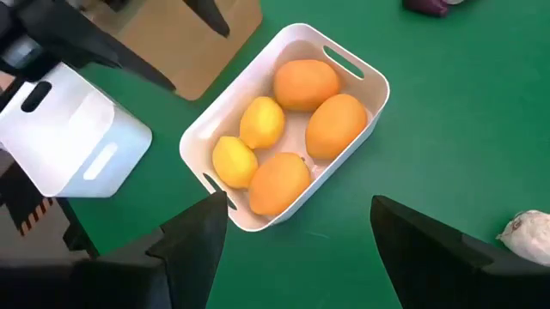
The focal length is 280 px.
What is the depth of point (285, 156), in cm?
29.6
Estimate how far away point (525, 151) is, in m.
0.28
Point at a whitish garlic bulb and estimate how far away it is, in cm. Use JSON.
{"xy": [524, 236], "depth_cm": 23.6}
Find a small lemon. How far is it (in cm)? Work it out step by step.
Position in the image: (262, 120)
Edge pixels: (244, 142), (279, 106)
Size in pixels = sqrt((279 - 244)^2 + (142 - 106)^2) = 50 px
True size: about 5.7 cm
Distance from the camera = focal length * true size / size in pixels = 280 * 5.7 / 50 = 31.9 cm
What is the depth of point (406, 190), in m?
0.30
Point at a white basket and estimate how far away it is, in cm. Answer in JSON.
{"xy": [298, 43], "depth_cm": 31.2}
